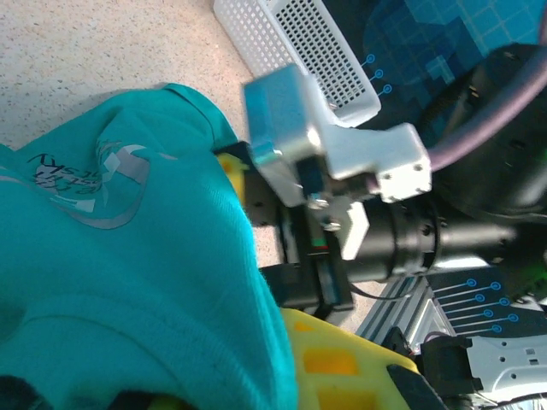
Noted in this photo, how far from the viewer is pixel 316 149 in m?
0.107

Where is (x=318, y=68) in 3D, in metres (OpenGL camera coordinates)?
(0.097, 0.294, -0.718)

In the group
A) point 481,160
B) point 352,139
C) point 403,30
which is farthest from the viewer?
point 403,30

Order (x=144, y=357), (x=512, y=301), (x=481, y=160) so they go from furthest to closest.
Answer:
(x=512, y=301) > (x=481, y=160) > (x=144, y=357)

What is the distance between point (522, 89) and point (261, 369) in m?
0.132

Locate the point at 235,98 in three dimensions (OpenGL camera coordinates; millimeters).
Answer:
(-61, 170, -533)

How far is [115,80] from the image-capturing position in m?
0.388

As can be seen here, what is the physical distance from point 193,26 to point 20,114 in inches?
12.85

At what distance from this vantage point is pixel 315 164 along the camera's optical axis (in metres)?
0.110

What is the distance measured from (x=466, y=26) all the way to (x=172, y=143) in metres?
0.559

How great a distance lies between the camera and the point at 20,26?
0.335 m

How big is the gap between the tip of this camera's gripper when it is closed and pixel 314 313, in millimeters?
62

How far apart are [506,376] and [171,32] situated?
2.047 ft

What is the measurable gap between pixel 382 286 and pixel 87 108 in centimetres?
54.2

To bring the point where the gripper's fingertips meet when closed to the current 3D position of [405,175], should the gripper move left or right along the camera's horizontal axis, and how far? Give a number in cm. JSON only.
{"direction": "right", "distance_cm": 4.2}

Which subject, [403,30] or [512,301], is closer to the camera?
[512,301]

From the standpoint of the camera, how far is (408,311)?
0.649 meters

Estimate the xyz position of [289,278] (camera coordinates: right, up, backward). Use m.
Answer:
(0.007, -0.033, -0.146)

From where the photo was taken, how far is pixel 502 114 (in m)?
0.120

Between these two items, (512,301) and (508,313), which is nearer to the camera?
(512,301)

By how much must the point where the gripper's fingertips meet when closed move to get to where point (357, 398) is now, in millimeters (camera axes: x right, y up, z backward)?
(14, 0, 34)

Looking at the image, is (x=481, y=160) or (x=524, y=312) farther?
(x=524, y=312)

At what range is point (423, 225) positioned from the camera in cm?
17.4

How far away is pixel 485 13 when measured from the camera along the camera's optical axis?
22.24 inches

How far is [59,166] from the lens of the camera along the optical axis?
29.2 centimetres

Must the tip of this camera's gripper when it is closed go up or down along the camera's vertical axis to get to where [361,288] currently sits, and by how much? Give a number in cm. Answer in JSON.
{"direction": "down", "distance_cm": 10.8}

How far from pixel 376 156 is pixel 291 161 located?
2.7 cm
